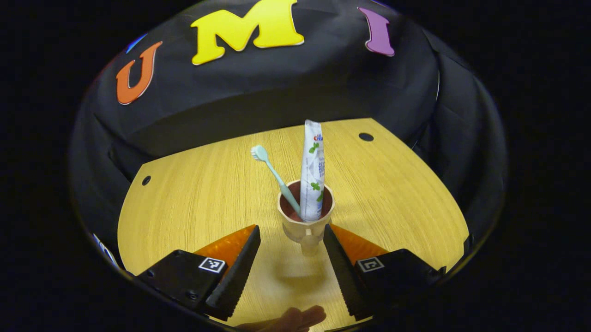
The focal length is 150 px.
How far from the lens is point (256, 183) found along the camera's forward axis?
34.7 centimetres

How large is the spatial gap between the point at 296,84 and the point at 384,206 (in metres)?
0.453

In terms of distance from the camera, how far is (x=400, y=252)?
61 mm

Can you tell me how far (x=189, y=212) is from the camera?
0.292 metres

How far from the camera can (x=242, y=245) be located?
96 millimetres

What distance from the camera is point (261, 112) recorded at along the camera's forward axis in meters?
0.445

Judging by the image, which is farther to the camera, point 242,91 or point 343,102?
point 343,102

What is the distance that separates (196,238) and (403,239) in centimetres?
44.7

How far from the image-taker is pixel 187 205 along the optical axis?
1.012 ft

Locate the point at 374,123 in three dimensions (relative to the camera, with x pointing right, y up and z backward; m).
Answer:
(0.332, 0.217, -0.515)

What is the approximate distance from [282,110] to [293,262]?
1.560ft

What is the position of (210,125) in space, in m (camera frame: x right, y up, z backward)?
(-0.291, 0.174, -0.432)

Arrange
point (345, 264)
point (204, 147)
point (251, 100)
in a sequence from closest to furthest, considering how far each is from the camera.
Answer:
point (345, 264)
point (251, 100)
point (204, 147)

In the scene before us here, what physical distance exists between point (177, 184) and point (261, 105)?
1.313 feet

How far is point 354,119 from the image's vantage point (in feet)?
1.744

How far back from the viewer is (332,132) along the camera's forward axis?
474 millimetres

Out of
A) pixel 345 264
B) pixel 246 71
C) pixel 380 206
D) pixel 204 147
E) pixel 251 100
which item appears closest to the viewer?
pixel 345 264

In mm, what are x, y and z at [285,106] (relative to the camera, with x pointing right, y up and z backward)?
(-28, 237, -443)

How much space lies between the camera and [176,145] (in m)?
0.442

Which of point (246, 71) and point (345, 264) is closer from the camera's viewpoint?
point (345, 264)

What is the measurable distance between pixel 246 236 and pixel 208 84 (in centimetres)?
47.5

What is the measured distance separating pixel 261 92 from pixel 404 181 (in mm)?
505

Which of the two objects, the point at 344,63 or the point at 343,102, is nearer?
the point at 344,63
